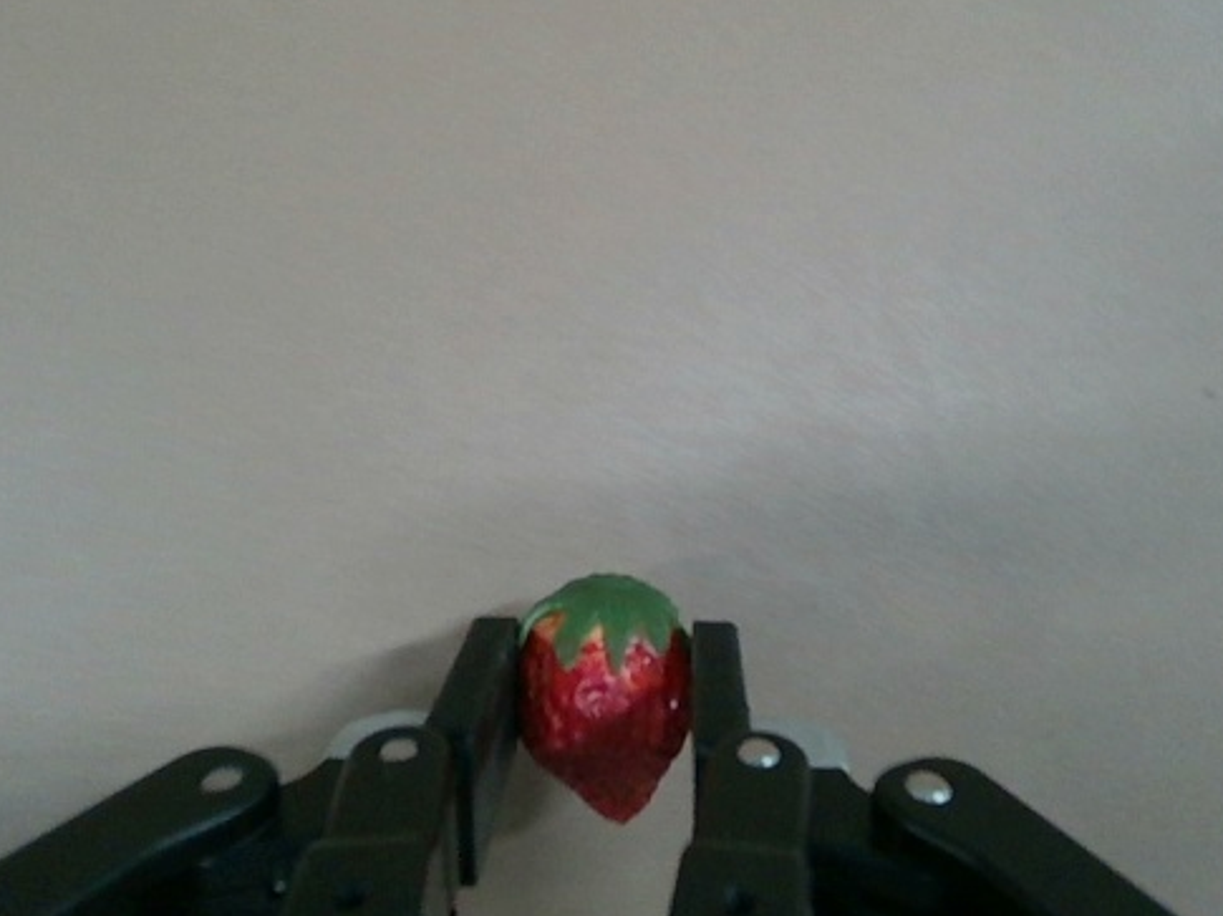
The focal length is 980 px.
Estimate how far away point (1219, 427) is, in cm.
24.9
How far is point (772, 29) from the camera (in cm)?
23.7
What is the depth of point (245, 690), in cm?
17.1
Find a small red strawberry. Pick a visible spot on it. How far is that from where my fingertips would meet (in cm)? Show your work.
Where the fingertips would meet: at (602, 716), depth ≈ 16.4 cm
Small red strawberry: at (601, 639), depth ≈ 14.5 cm
Ahead = object depth - fingertip depth = 14.5 - 16.4 = -1.9 cm
Right of the fingertips ≈ 0.1 cm
Down from the fingertips ≈ -1.9 cm
Straight-line distance = sqrt(ahead^2 + right^2 + down^2) = sqrt((-1.9)^2 + 0.1^2 + (-1.9)^2) = 2.7 cm
